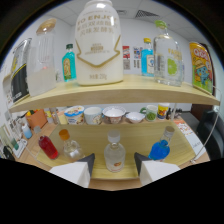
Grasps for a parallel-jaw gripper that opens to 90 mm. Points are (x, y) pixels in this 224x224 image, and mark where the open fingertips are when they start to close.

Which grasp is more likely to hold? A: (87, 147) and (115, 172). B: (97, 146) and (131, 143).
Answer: B

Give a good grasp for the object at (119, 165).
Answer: [[99, 139], [129, 158]]

